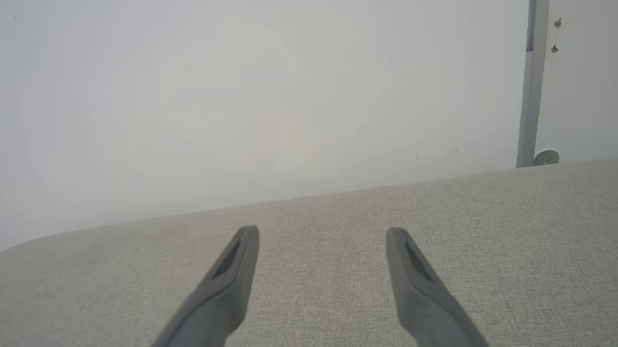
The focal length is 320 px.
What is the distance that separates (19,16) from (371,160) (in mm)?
606

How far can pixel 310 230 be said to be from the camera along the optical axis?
35.6 cm

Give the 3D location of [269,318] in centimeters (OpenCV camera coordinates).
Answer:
(-3.3, 12.0, 26.3)

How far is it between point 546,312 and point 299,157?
0.428 meters

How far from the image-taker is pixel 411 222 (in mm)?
323

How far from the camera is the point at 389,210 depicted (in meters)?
0.350

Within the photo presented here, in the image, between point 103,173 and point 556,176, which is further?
point 103,173

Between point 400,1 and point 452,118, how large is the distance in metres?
0.198

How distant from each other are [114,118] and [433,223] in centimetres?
55.2

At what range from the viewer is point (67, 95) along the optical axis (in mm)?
555

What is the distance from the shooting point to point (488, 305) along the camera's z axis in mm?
221

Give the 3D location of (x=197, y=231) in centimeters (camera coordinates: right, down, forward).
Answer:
(-14.7, 7.6, 42.5)

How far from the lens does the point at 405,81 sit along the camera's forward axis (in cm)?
49.6

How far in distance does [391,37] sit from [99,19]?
43.7 centimetres

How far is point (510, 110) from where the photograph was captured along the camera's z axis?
0.508 meters

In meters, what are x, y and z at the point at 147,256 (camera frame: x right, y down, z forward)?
(-0.200, 0.103, 0.399)

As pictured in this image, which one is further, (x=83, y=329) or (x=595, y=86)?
(x=595, y=86)

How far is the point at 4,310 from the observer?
1.262 feet

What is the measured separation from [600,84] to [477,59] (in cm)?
21.2

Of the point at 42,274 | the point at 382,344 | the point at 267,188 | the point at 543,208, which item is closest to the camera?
the point at 382,344

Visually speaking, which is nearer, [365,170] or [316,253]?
[316,253]

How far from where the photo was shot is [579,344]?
0.184 m

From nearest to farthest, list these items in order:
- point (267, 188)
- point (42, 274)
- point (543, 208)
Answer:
1. point (543, 208)
2. point (42, 274)
3. point (267, 188)
